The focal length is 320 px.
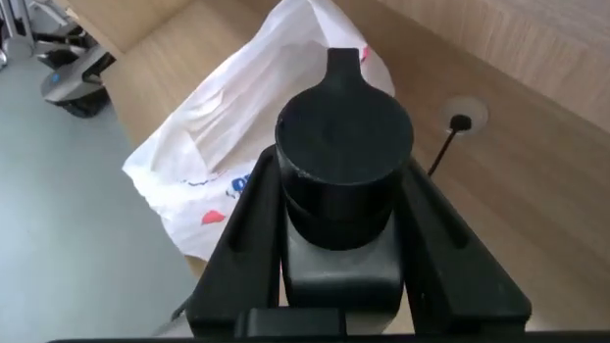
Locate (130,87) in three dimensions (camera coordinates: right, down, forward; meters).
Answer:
(-0.340, -0.165, 0.615)

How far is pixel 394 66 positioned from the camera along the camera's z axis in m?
0.456

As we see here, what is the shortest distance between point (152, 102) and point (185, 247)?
0.325 meters

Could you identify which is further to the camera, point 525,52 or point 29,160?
point 29,160

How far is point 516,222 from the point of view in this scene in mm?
324

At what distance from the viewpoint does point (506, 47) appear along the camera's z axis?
1.178 feet

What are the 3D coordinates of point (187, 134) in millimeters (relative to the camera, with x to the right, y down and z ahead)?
(-166, -53, 450)

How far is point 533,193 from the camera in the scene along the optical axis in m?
0.331

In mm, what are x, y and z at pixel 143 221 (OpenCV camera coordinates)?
(-727, 228, 1425)

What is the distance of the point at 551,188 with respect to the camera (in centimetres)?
32.8

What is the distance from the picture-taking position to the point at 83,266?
140.3 centimetres

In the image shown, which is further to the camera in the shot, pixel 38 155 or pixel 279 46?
pixel 38 155

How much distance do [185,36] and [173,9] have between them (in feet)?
0.306

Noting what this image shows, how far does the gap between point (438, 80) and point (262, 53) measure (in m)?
0.239

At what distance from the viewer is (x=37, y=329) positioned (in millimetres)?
1328

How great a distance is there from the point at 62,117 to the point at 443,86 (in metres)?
2.282

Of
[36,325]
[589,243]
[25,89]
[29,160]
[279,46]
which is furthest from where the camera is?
[25,89]

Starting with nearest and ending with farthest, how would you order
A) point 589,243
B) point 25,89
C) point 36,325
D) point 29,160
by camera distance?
point 589,243, point 36,325, point 29,160, point 25,89

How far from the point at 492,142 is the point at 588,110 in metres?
0.091

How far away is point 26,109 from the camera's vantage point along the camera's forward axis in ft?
6.866

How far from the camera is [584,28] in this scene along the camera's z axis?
277 mm

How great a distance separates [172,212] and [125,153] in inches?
59.76

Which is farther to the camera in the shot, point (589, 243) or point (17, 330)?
point (17, 330)
